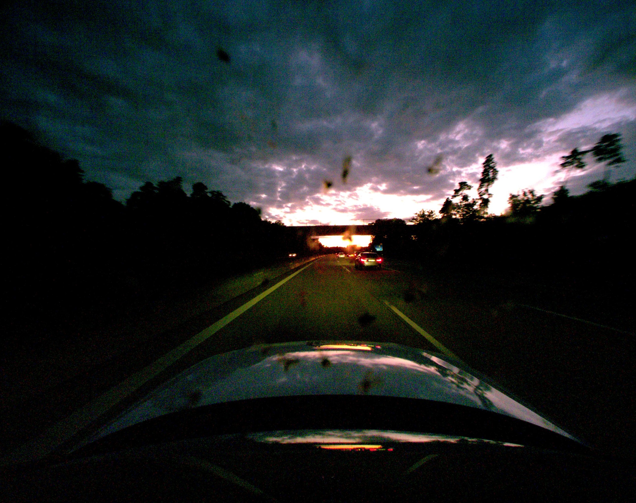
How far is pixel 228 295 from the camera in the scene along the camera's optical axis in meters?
7.67

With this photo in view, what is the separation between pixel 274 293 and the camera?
8.52 meters

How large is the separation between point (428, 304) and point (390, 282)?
458 centimetres

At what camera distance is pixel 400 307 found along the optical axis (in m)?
6.29

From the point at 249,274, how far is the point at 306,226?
3415cm

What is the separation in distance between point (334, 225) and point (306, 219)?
5315 mm

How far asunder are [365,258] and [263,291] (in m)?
10.9

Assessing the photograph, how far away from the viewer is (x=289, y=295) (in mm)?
8329

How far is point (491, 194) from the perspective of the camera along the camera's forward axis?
7839cm

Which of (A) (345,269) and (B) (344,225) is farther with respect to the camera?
(B) (344,225)

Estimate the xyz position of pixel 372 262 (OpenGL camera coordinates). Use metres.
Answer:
(3.83, -0.93, -18.26)

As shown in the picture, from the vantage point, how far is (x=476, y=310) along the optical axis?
5.93 metres

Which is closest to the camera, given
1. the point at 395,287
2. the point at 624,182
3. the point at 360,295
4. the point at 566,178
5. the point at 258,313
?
the point at 258,313

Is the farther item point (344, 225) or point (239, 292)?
point (344, 225)

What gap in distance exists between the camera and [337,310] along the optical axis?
6.02 meters

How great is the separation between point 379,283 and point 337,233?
114 ft

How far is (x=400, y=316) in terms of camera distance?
5436 mm

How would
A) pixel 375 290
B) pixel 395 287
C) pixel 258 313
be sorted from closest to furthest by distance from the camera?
1. pixel 258 313
2. pixel 375 290
3. pixel 395 287

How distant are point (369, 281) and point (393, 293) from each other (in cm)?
330

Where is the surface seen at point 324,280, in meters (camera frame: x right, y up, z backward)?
(0.10, -1.55, -12.23)

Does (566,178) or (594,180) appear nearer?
(594,180)

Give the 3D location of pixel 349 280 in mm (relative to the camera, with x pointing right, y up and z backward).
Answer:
(1388, -1550, -12203)

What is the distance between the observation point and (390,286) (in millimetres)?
10047
